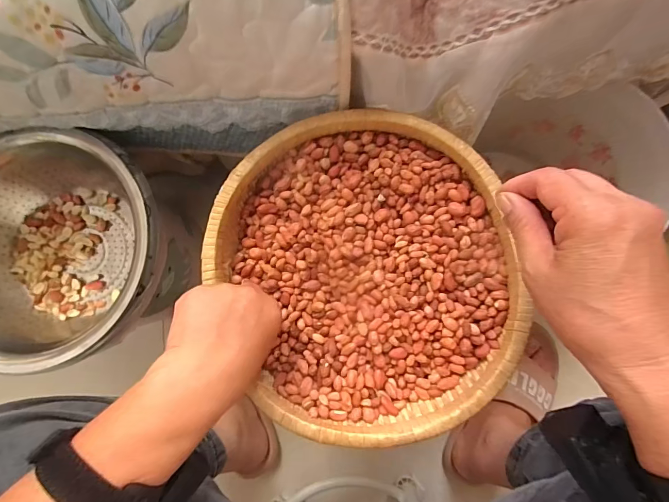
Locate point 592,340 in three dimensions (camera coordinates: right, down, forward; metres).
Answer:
(0.135, 0.047, 0.196)

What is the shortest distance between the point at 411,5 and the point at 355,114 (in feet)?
0.322

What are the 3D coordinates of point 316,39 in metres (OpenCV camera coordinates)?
(-0.014, -0.170, 0.301)

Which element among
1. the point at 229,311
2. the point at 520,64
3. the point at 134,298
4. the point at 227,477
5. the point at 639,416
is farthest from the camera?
the point at 227,477

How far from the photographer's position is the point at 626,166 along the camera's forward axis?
48.5 centimetres

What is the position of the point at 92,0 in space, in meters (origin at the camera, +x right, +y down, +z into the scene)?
(-0.173, -0.179, 0.268)

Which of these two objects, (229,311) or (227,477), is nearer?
(229,311)

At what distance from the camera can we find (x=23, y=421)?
0.273 meters

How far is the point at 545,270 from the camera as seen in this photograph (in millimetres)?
213

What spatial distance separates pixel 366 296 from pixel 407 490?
362 millimetres

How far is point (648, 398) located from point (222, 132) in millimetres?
427

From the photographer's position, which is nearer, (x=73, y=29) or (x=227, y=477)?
(x=73, y=29)

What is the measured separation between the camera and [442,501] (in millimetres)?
584

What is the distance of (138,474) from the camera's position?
0.218m

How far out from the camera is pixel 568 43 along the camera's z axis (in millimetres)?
325

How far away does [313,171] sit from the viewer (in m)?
0.366

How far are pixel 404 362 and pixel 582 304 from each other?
0.183 m

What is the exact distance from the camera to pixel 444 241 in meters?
0.355

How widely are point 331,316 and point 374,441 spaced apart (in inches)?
4.56

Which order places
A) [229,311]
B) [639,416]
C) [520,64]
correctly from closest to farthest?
[639,416], [229,311], [520,64]

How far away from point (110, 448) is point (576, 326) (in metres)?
0.271

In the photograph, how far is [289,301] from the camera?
364mm

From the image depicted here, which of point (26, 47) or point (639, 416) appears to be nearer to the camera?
point (639, 416)
